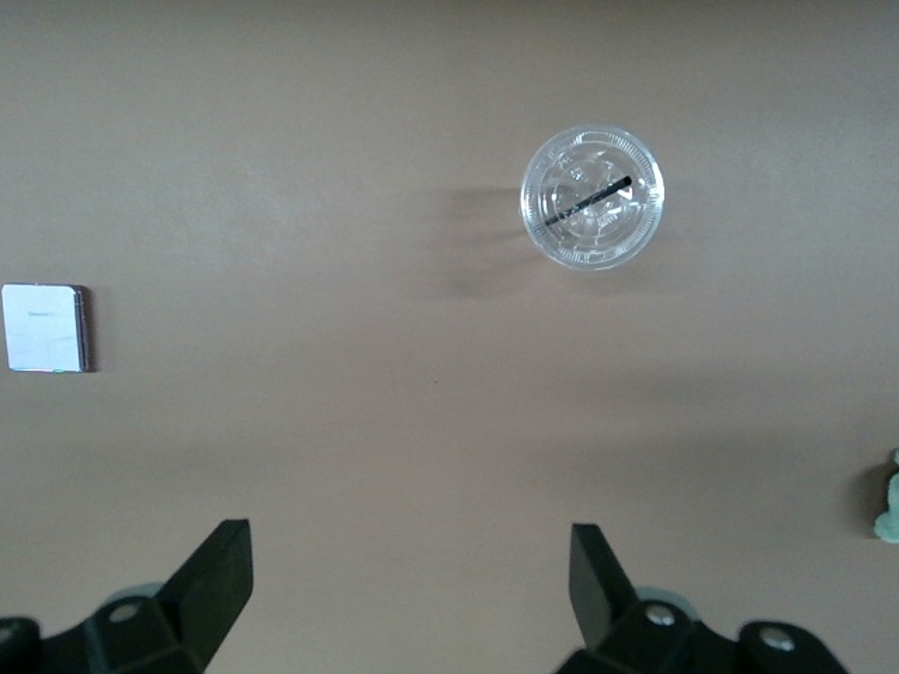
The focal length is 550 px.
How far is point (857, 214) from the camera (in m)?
0.504
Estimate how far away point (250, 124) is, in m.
0.509
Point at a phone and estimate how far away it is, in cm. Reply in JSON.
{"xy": [48, 329], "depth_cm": 52.8}
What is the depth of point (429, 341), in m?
0.534
